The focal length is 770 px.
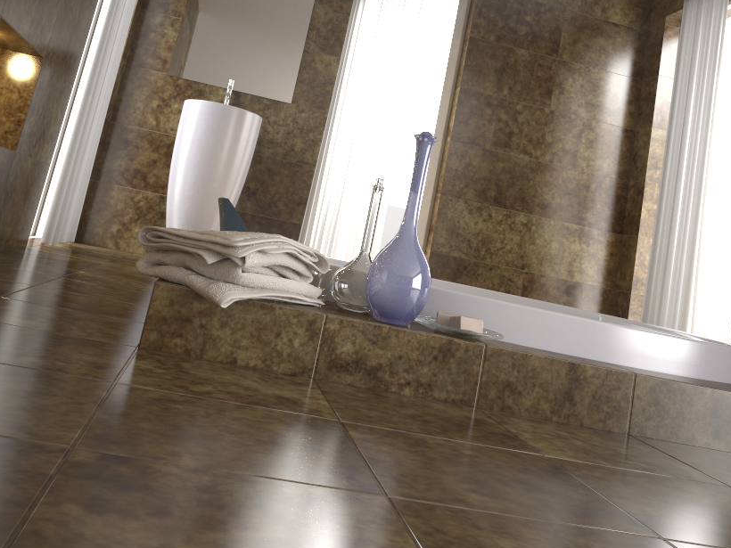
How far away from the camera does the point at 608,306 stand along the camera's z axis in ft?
16.9

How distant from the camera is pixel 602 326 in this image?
1.82m

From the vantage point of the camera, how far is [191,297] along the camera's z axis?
1522 millimetres

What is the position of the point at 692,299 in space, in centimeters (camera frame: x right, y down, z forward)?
(177, 13, 430)

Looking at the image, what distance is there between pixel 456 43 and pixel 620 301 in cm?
197

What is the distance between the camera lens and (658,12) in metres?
5.02

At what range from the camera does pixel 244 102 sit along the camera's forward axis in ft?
15.2

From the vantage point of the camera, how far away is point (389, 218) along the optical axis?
749 centimetres

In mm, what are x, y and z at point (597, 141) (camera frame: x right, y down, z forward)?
(1557, -873, 5087)

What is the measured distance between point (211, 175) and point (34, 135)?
1.35 m

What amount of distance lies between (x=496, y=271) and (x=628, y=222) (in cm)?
96

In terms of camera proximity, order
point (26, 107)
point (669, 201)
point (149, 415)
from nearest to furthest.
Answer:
point (149, 415) < point (26, 107) < point (669, 201)

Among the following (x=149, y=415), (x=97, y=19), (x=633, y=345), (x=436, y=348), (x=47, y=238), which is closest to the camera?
(x=149, y=415)

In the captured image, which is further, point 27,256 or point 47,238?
point 47,238

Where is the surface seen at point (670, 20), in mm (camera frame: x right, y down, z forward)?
(2062, -1670, 4929)

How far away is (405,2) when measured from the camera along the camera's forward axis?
476 centimetres

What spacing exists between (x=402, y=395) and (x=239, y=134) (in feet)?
9.63

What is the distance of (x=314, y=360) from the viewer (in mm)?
1573

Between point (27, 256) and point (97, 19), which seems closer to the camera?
point (27, 256)

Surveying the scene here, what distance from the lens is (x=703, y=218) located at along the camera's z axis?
4258mm

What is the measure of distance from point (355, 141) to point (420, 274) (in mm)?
3233

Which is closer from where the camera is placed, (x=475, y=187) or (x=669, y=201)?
(x=669, y=201)

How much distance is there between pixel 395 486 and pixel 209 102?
3544mm
